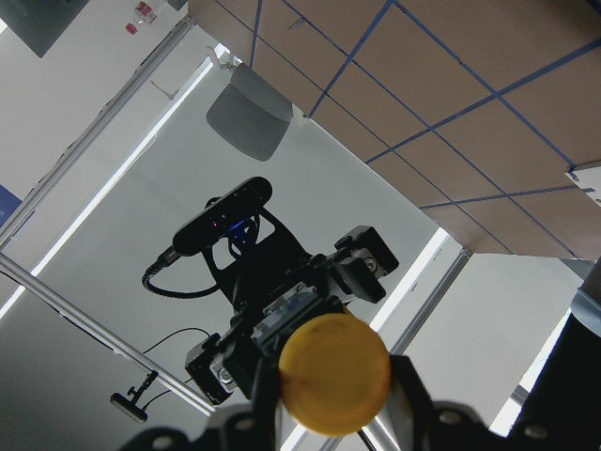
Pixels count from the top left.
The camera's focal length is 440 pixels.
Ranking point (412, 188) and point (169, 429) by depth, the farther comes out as point (412, 188).
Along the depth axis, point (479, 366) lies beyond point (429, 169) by one hundred seventy-five centimetres.
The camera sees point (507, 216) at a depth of one hundred nine centimetres.
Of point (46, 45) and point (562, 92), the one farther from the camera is point (46, 45).
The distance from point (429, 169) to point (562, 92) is fifty-two centimetres.
